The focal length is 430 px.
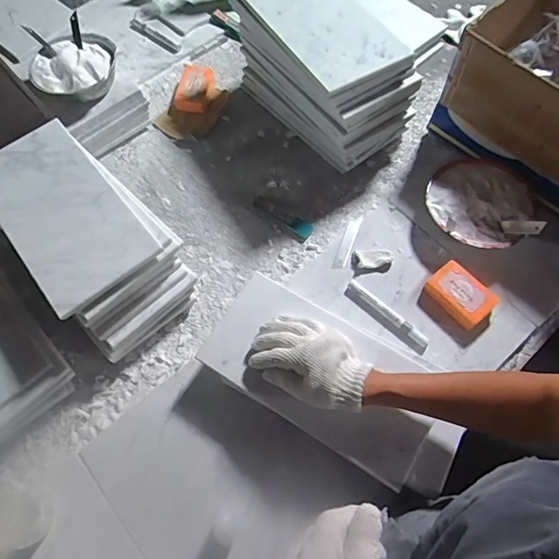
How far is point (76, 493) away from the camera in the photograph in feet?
1.896

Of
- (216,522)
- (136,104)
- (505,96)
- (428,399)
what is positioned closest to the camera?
(428,399)

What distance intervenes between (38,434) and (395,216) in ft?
2.121

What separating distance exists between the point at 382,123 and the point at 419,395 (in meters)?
0.448

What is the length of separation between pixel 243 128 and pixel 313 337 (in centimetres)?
48.8

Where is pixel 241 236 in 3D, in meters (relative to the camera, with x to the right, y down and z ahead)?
(-0.064, -0.072, 0.737)

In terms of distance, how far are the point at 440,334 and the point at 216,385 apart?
336mm

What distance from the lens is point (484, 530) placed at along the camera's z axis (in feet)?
0.829

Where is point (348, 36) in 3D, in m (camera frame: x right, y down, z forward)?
(0.104, -0.364, 0.653)

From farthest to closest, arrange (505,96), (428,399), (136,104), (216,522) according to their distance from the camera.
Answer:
1. (136,104)
2. (505,96)
3. (216,522)
4. (428,399)

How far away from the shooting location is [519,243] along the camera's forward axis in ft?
2.257

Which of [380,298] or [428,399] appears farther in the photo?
[380,298]

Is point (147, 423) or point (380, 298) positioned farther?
point (380, 298)

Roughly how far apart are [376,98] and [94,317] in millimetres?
510

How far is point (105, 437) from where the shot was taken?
608 millimetres

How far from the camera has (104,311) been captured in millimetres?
573

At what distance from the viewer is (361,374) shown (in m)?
0.528

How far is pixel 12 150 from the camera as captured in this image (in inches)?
25.83

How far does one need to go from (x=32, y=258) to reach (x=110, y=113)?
344mm

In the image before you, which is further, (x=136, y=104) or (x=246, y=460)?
(x=136, y=104)

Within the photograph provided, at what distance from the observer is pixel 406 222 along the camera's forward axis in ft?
2.422

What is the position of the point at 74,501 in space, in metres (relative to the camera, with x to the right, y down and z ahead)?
(-0.271, 0.292, 0.573)

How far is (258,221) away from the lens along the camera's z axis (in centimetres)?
75.2
